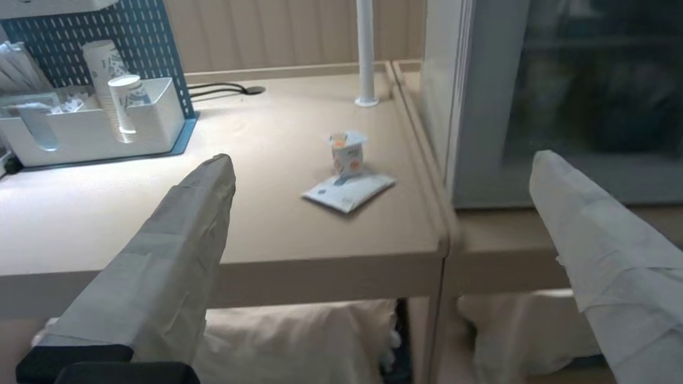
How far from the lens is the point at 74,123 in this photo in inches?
28.94

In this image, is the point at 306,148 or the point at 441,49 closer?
the point at 441,49

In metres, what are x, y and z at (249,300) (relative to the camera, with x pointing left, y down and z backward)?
(0.132, 0.156, -0.588)

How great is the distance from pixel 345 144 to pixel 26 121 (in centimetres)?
57.3

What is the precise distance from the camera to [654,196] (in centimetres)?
57.0

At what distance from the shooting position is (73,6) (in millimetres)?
667

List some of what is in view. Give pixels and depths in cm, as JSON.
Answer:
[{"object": "flat white sachet", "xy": [350, 191], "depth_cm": 64.4}, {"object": "cup", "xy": [348, 153], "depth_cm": 65.6}]

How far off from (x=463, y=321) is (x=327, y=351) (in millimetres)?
375

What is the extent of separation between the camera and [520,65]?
46.5 centimetres

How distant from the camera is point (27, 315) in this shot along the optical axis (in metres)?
0.598

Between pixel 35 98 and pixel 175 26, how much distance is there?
405 millimetres

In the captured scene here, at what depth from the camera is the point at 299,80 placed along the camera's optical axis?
1.071m

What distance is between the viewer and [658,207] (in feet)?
1.916

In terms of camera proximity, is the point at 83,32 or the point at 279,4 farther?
the point at 279,4

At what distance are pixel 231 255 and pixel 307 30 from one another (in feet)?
2.311

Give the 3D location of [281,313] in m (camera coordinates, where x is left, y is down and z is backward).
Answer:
(0.122, 0.249, -0.836)

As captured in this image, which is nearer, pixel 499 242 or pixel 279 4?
pixel 499 242

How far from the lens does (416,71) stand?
1078mm
